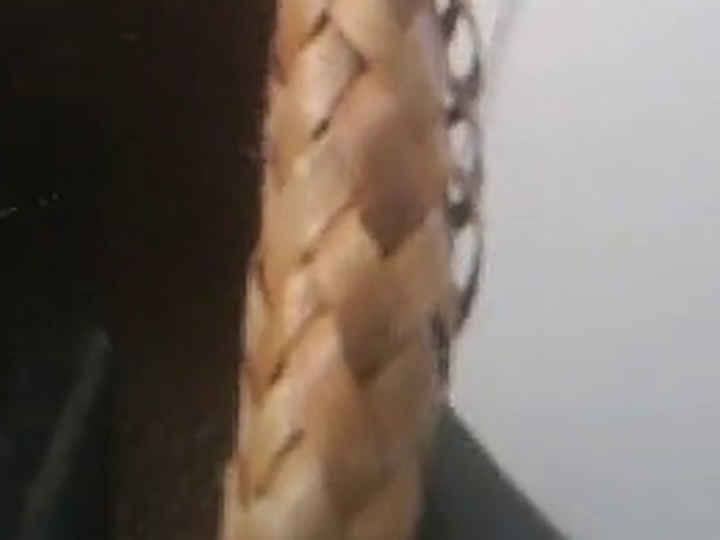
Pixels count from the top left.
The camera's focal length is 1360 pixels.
Find the depth of the spot at pixel x=538, y=247. I need it in mm.
Answer: Somewhere near 1132 mm.
What is the Euclidean distance between the spot at pixel x=538, y=247 and the spot at pixel x=560, y=411, in mm?
Answer: I'd say 146 mm.
Please report the distance between the lens and the spot at pixel x=591, y=488. I need it in mm.
Answer: I'd estimate 1210 mm.
Taking 500 mm as the threshold, is the spot at pixel x=497, y=333 beyond it from the camera? True or false?
Answer: true
